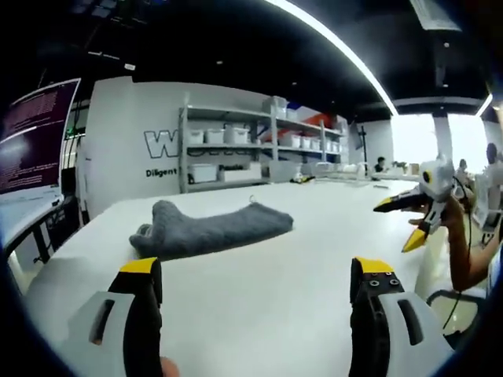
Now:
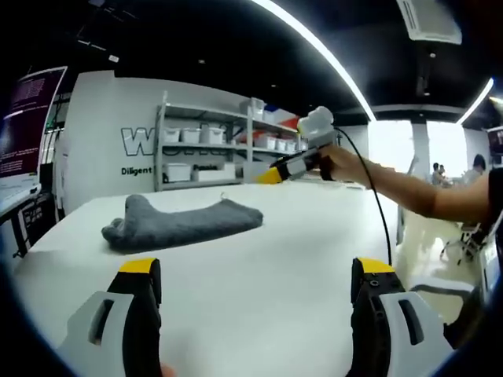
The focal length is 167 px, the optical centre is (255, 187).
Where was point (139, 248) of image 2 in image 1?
[168, 257]
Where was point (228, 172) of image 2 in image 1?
[254, 171]
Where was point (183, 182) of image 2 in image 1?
[209, 183]
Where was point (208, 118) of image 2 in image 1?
[232, 118]
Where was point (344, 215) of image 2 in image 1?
[372, 218]
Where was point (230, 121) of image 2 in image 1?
[254, 120]
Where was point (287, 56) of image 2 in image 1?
[305, 52]
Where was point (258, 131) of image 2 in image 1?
[283, 130]
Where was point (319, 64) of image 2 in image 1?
[338, 59]
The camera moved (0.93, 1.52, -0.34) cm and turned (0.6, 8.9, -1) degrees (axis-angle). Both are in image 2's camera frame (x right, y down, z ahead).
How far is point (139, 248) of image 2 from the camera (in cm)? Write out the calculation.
In image 1: (168, 257)
Lens distortion: too large to triangulate
Depth by eye ≈ 22.7 cm
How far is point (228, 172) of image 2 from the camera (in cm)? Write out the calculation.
In image 1: (254, 171)
Lens distortion: small
Corrected for the turn = (254, 171) rotated by (-0.6, -8.9, 1) degrees = (228, 172)
Shift in x = 228 − 228 = 0 px, too small to triangulate
Depth by eye ≈ 284.7 cm
